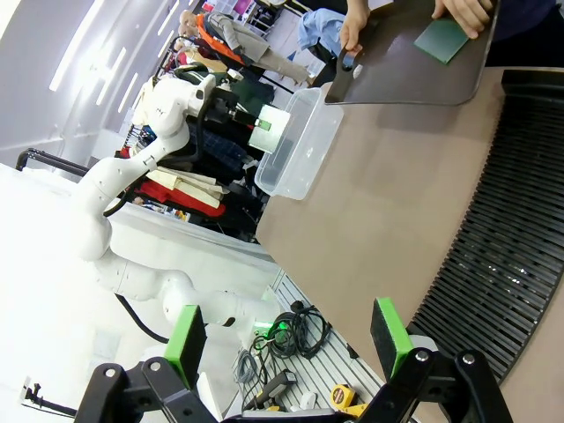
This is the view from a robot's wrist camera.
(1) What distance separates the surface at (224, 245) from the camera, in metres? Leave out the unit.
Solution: 2.22
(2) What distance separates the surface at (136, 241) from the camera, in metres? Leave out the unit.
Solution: 1.83
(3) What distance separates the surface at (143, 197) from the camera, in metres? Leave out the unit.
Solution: 2.00
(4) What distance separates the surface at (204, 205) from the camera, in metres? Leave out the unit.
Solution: 2.12
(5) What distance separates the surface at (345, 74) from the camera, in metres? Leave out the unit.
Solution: 0.68
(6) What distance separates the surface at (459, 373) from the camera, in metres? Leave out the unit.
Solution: 0.08
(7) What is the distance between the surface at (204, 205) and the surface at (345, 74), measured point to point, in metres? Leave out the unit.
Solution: 1.62
